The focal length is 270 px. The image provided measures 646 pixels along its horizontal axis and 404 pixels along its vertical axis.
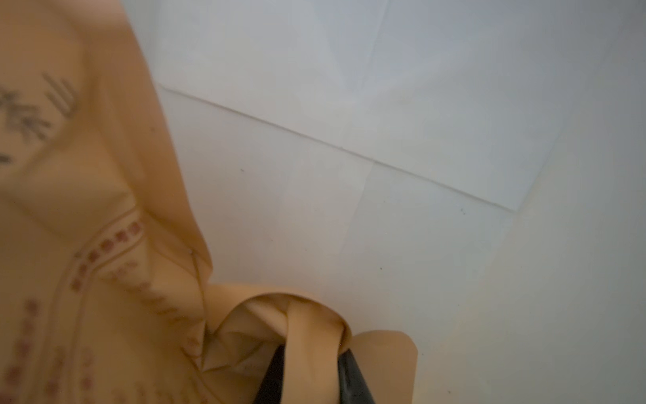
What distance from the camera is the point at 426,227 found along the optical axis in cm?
12.3

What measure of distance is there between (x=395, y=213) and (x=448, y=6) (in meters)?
0.073

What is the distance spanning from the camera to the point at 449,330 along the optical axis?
142 mm

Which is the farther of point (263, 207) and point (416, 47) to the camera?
point (263, 207)

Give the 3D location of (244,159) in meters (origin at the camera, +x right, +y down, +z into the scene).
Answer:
(-0.034, -0.017, 0.116)

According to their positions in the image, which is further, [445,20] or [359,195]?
[359,195]

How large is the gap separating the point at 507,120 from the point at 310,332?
0.101 m

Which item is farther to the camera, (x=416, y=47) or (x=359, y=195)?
(x=359, y=195)

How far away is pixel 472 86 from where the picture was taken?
101mm

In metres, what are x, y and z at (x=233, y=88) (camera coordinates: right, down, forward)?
(-0.036, -0.042, 0.107)

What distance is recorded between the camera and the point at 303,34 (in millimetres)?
98

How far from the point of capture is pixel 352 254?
0.425 feet

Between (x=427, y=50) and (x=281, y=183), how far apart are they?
7.3 cm

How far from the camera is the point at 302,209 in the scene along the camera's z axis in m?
0.123

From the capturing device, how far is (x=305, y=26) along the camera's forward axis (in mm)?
97

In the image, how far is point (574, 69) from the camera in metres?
0.097

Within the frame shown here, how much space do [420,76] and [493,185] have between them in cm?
5.2

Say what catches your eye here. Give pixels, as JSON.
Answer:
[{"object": "tan-orange snack packet", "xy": [44, 263]}]
